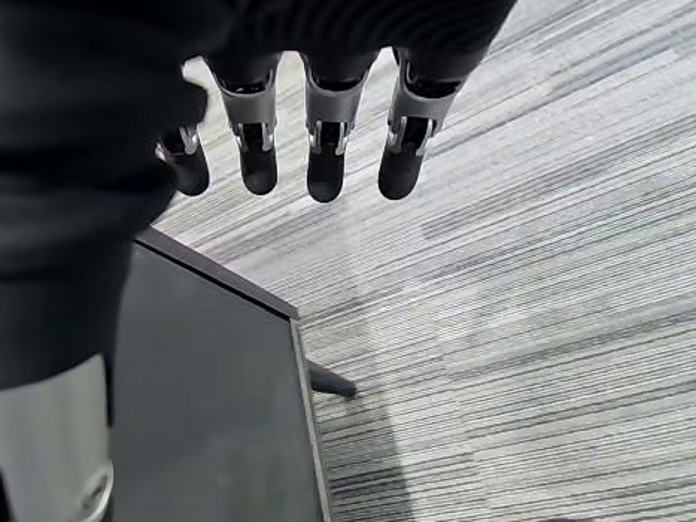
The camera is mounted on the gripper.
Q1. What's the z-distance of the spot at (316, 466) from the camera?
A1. 36.4cm.

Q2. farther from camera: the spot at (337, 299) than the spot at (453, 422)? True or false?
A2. True.

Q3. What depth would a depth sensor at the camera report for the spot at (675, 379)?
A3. 51.5cm.

